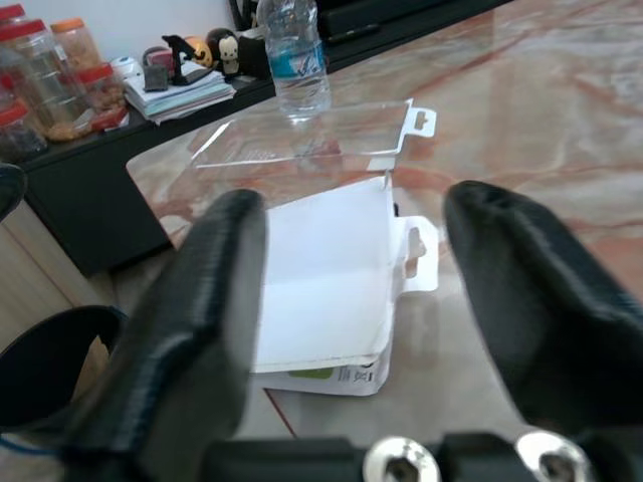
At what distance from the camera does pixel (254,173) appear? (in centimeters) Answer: Estimated at 33.0 centimeters.
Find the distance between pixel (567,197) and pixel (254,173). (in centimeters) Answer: roughly 22.2 centimeters
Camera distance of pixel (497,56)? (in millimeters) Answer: The depth is 435 millimeters.
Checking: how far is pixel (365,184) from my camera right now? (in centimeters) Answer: Pixel (365,184) sits about 20.9 centimeters away.
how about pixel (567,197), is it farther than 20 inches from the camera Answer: no
